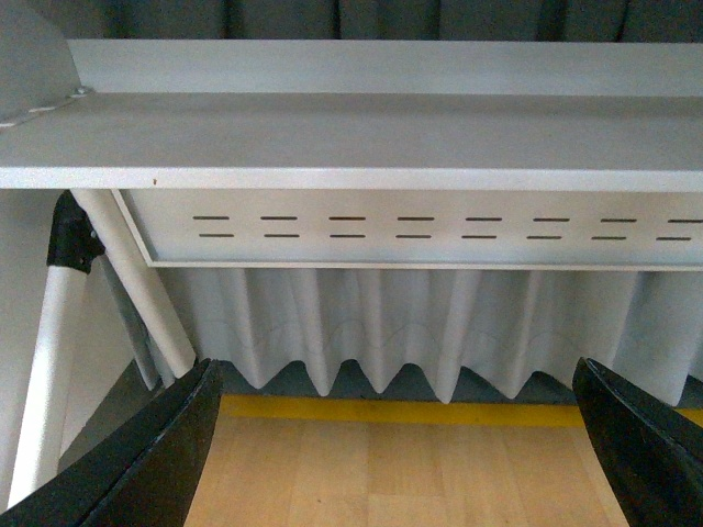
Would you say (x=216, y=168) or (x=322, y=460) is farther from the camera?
(x=322, y=460)

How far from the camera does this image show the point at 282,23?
0.541 metres

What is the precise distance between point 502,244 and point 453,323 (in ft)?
0.530

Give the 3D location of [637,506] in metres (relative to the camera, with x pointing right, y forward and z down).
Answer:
(0.052, 0.079, 0.043)

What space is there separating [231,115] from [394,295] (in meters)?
0.359

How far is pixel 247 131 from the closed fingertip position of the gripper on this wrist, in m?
0.382

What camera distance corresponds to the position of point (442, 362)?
2.381 ft

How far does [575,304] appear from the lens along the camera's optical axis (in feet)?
2.286

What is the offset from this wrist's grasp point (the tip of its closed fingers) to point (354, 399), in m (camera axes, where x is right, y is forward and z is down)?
(-0.003, 0.722, 0.222)

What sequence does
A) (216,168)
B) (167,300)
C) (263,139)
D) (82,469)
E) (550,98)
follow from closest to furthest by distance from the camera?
(82,469) → (216,168) → (263,139) → (550,98) → (167,300)

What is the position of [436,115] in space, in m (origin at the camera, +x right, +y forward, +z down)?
(0.092, 0.471, -0.166)

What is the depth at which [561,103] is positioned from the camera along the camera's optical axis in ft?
1.694

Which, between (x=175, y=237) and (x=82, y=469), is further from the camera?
(x=175, y=237)

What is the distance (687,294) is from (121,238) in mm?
785

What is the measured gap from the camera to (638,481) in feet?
0.259

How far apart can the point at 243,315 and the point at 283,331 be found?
9.3 centimetres

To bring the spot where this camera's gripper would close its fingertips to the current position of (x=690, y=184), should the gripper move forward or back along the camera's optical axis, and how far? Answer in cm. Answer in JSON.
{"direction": "forward", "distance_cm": 26.0}

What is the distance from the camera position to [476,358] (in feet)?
2.602

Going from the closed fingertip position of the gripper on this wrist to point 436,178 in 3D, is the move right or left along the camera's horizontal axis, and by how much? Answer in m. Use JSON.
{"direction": "right", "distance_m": 0.061}

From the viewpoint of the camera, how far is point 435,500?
2.161 feet

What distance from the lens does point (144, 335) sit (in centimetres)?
71.5

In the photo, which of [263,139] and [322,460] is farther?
[322,460]

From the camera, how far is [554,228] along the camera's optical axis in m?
0.553

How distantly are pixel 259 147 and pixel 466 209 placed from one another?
10.49 inches

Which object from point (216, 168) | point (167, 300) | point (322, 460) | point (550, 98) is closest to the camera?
point (216, 168)

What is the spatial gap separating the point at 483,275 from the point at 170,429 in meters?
0.668

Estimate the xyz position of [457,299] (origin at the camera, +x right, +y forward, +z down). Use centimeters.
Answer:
(15.8, 65.0, 4.3)
